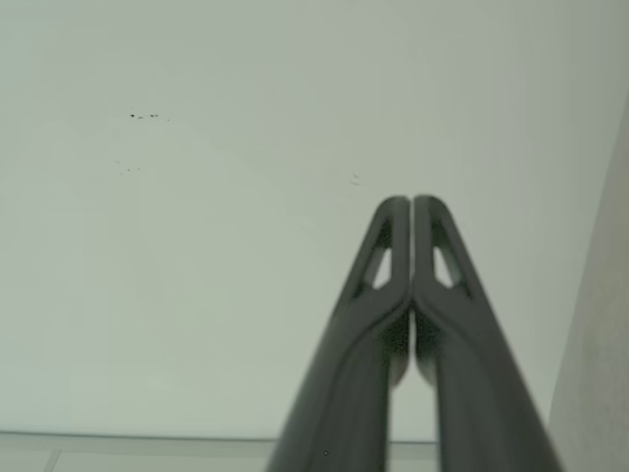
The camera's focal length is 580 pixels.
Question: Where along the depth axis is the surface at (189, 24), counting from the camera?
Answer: 63.3 centimeters

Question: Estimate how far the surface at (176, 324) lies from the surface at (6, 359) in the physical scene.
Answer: 36.6 centimeters

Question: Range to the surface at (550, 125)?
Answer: 62.1 centimeters

